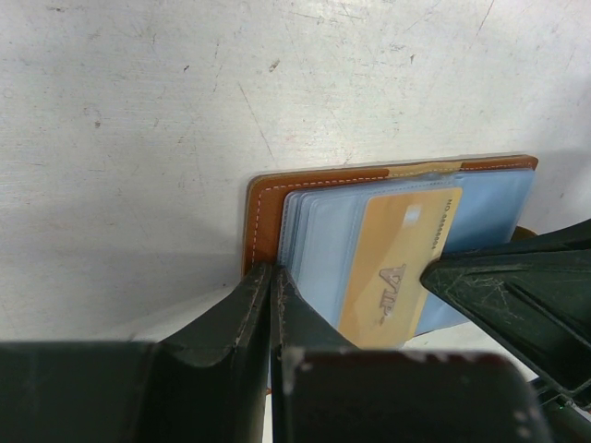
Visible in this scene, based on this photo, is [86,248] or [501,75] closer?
[86,248]

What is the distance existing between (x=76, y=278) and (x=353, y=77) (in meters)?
0.109

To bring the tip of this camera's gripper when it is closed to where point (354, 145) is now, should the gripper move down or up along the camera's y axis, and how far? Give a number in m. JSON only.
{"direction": "up", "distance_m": 0.047}

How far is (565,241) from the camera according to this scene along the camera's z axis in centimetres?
18.2

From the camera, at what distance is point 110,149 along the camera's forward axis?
0.351 ft

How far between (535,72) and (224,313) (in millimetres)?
175

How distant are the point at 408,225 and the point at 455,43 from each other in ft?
0.234

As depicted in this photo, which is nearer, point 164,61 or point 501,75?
point 164,61

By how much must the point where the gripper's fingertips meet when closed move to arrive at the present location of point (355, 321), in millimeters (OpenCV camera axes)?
(36, 26, 30)

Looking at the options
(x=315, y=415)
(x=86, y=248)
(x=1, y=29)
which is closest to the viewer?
(x=315, y=415)

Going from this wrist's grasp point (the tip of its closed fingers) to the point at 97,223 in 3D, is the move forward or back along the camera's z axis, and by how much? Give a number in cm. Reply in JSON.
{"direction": "back", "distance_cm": 3.5}

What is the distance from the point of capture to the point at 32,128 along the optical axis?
0.314 feet

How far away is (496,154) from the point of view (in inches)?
7.65

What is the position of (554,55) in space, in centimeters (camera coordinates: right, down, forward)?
(11.6, -7.5, 18.2)

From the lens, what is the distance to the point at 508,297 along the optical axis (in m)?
0.180

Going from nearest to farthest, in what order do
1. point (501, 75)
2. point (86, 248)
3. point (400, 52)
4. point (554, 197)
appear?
point (86, 248) → point (400, 52) → point (501, 75) → point (554, 197)

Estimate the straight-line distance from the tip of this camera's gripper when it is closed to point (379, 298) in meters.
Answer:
0.059

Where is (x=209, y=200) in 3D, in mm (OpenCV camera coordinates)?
(-28, -7, 129)

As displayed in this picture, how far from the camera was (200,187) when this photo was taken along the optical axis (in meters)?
0.125

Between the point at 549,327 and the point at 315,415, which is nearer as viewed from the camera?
the point at 315,415

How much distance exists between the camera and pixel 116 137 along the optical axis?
106mm

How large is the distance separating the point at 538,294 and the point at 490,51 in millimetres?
105

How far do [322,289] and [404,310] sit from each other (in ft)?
0.190

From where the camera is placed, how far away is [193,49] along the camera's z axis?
10.6 cm

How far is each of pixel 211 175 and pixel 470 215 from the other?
128mm

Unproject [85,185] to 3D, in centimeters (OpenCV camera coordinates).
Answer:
(-5.8, -1.0, 10.8)

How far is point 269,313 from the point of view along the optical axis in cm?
10.9
